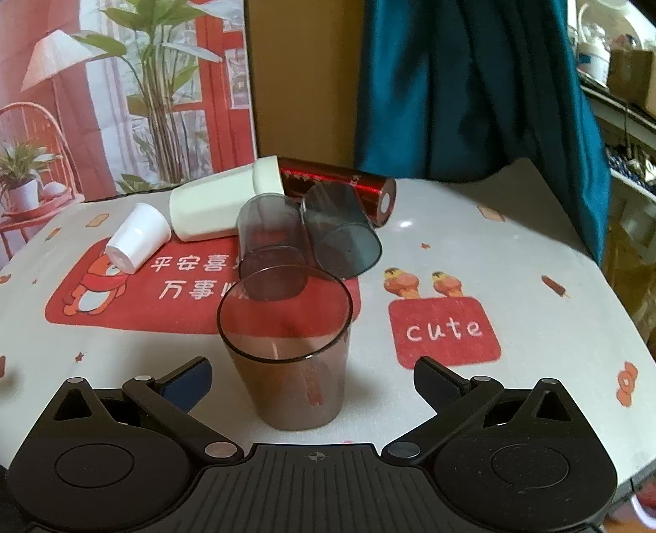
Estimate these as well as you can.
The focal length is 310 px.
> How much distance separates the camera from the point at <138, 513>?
3.0 centimetres.
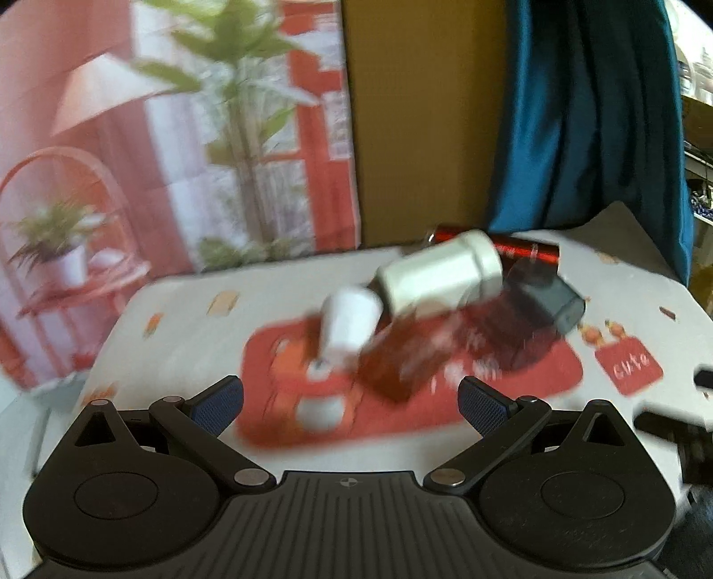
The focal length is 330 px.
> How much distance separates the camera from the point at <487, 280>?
33.8 centimetres.
